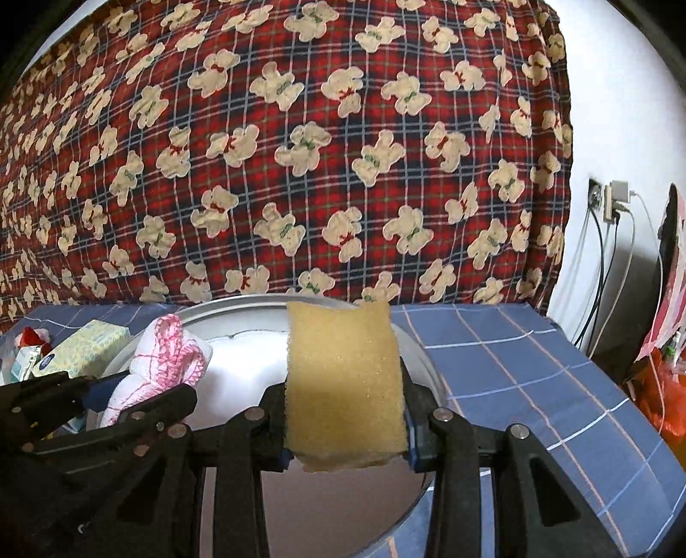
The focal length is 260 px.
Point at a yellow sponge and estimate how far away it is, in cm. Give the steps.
Pixel: (343, 382)
Edges: (285, 386), (403, 386)
Span in pixels = 403 − 285 = 118 px
Actual span ≈ 4.1 cm
Depth = focal length × actual span ÷ span in pixels = 260 × 4.1 ÷ 118 = 9.0 cm
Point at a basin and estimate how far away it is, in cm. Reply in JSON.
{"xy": [422, 365], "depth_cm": 18.5}
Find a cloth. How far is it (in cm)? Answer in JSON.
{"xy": [167, 361], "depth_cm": 11.9}
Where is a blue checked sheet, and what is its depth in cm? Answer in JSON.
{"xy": [515, 369], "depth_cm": 26.7}
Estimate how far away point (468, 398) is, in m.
0.232
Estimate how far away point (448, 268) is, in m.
0.407
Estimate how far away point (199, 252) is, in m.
0.346
